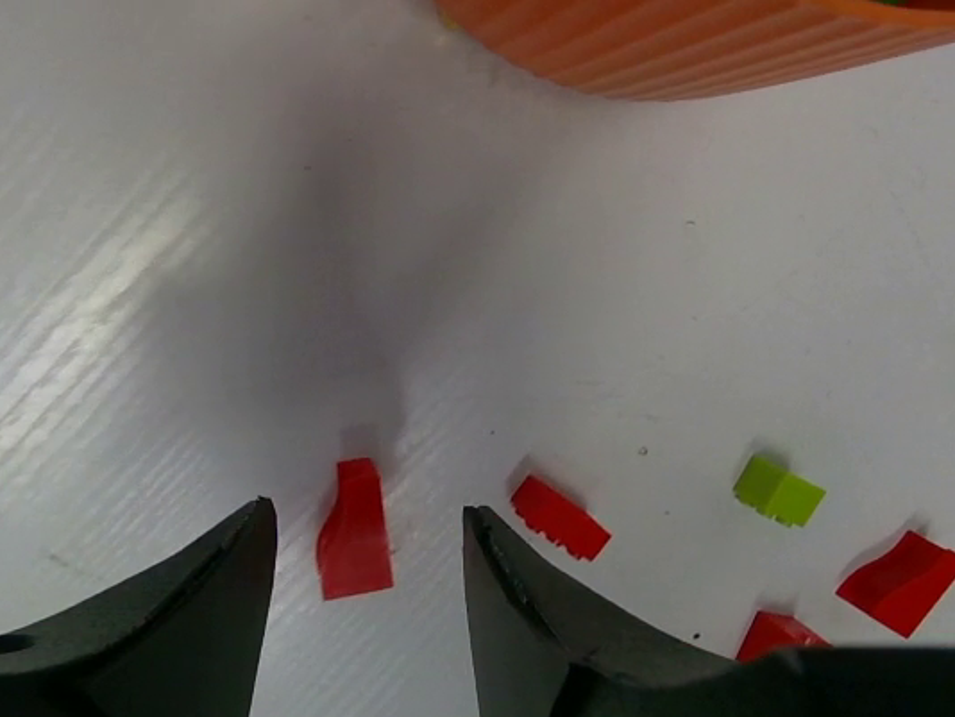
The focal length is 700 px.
How long is the red arched lego @ [900, 585] please, in metres? Leave out the unit.
0.032

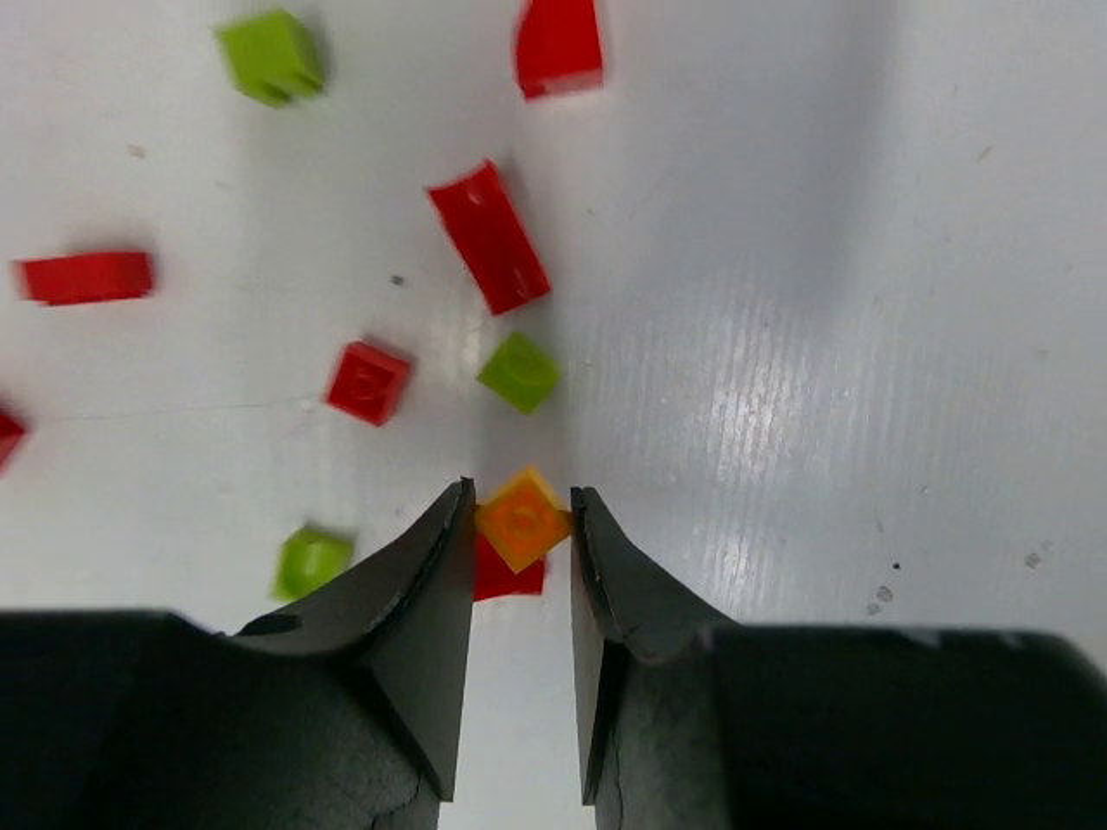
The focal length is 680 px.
How long is the small red lego @ [481, 223] please, in metres? Leave out the unit.
0.032

